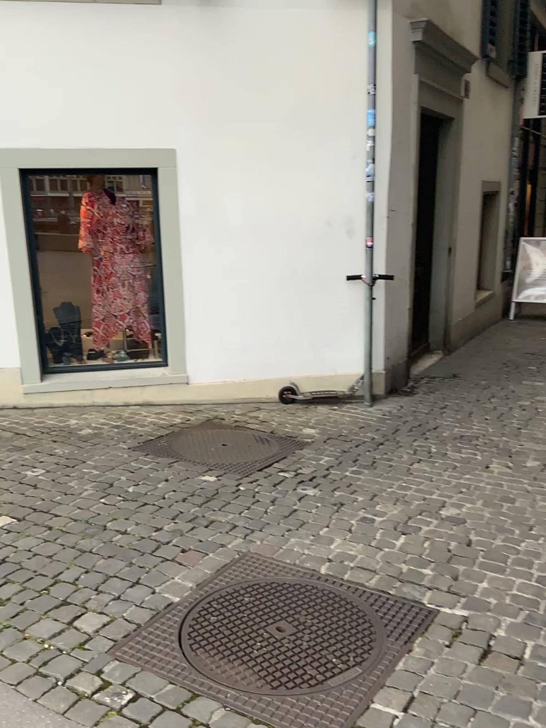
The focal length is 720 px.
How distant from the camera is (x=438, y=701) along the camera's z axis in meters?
2.00

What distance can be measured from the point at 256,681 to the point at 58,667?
0.60 m

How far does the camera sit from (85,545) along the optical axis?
9.66 ft

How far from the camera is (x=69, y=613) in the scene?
2.45 m

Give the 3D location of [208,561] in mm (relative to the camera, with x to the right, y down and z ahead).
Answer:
(-256, 783, 2837)

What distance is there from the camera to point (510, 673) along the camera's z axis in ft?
6.96

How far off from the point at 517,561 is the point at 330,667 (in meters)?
1.10

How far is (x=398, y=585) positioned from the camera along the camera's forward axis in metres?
2.66

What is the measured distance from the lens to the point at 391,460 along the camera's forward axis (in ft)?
13.6

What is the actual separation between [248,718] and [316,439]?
275 centimetres

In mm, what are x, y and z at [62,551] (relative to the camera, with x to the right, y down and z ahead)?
(-846, 755, 2879)

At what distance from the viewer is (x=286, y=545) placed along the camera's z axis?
300cm

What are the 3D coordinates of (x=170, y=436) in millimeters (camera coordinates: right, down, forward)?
(-648, 462, 4576)

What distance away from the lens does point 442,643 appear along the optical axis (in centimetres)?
228

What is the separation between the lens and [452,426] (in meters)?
4.88
